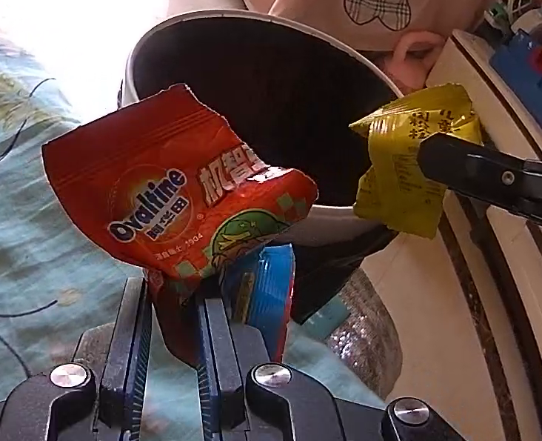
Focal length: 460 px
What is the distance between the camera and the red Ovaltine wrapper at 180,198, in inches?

4.5 inches

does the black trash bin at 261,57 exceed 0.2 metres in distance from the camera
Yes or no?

yes

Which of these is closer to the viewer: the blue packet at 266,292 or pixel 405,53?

the blue packet at 266,292

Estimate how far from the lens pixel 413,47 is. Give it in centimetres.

122.9 centimetres

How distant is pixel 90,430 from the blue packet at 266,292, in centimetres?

7.3 centimetres

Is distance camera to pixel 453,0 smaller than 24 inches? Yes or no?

no

